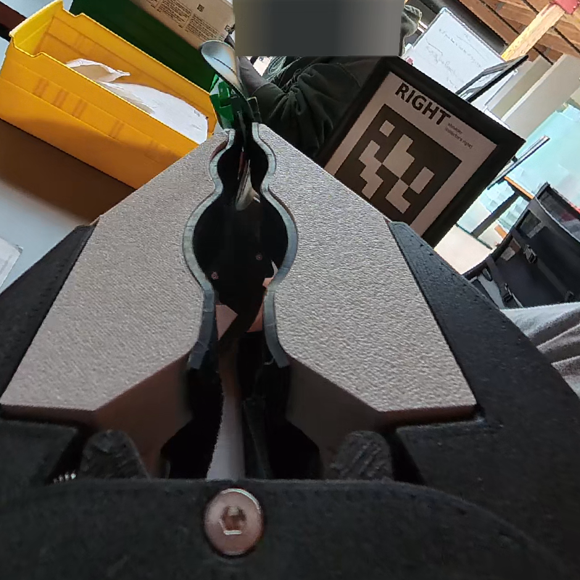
Operator: Tell me which of the yellow bin seen at (99, 96) and the spot at (284, 115) is more distant from the lens.
Robot: spot at (284, 115)
Operator: Tell me which of the spot at (105, 124) and the spot at (500, 66) is more distant from the lens.
Robot: spot at (500, 66)
Operator: Tell me which of the spot at (143, 250) and the spot at (347, 171) is more distant from the lens.
Robot: spot at (347, 171)
Operator: Tell me which of the spot at (62, 147) and the spot at (137, 39) is more distant from the lens.
Robot: spot at (137, 39)
Operator: How far is it from the yellow bin seen at (99, 96) over to the spot at (143, 250) in cm?
Robot: 50.4
Operator: If you measured straight from the spot at (500, 66) to the spot at (105, 124) with a ruler, what would you get in cm?
Robot: 72.9
Operator: Tell me how far it is between the spot at (62, 147) and the spot at (347, 171). Give it in cm.
Robot: 44.3
